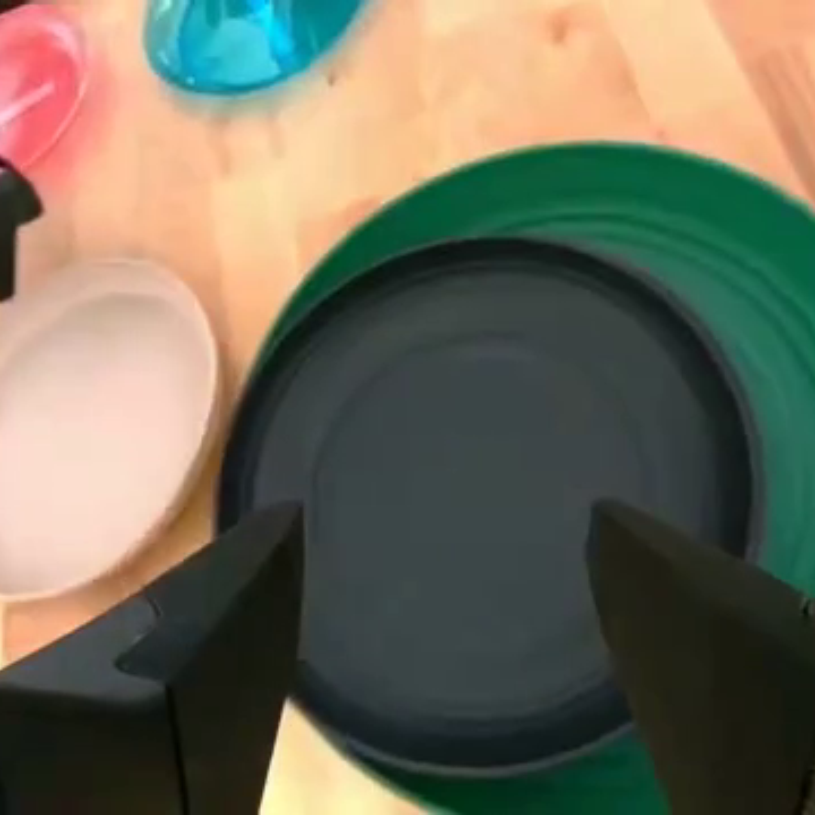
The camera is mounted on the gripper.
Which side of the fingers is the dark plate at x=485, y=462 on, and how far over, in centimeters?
Right 2.7 centimeters

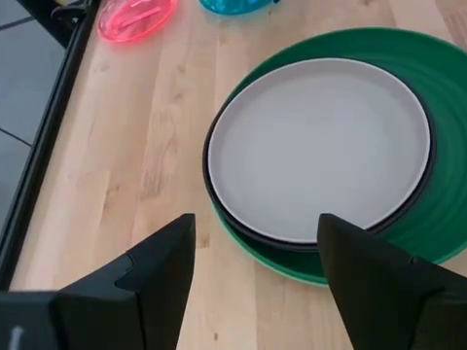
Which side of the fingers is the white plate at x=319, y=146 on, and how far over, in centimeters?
Right 7.3 centimeters

